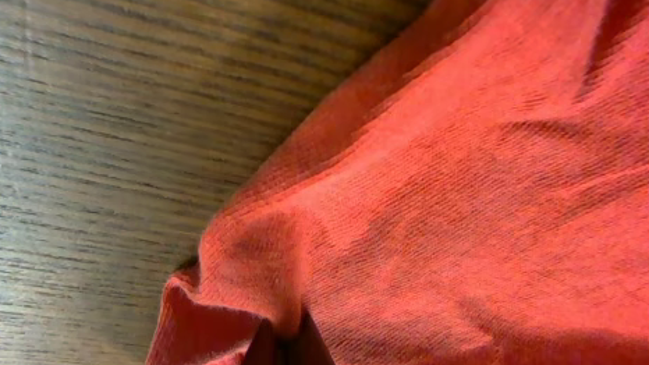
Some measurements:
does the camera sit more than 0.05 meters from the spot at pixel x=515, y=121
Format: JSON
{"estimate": true}

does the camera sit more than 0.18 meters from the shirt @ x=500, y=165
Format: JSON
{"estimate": false}

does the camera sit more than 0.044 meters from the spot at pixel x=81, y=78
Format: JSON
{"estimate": true}

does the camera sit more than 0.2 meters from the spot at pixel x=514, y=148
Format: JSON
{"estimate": false}

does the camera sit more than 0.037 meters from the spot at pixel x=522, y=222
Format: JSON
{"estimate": true}

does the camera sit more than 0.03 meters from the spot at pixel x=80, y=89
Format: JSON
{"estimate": true}

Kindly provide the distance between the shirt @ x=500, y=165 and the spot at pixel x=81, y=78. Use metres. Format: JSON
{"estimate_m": 0.06}

